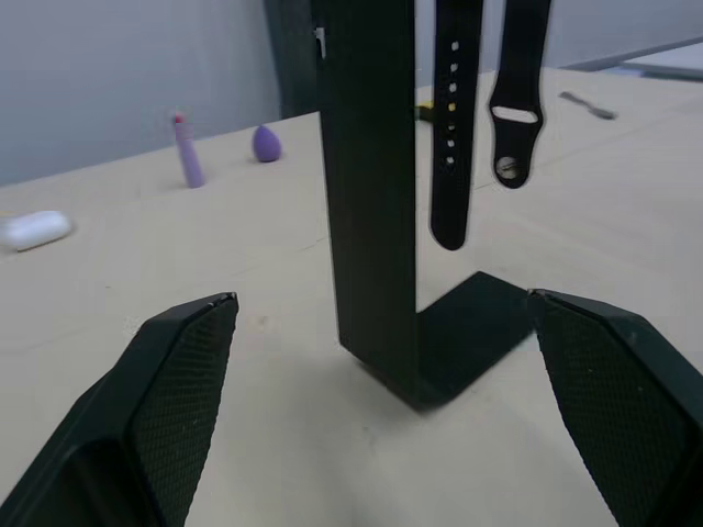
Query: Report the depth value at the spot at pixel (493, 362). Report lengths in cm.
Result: 20.7
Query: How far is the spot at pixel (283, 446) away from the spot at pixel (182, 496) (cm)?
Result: 11.7
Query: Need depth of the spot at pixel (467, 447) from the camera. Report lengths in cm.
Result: 17.3
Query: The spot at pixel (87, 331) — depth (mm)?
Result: 270
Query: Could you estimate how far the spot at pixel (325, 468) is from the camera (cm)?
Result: 17.1
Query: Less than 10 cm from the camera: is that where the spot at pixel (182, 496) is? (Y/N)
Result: Y
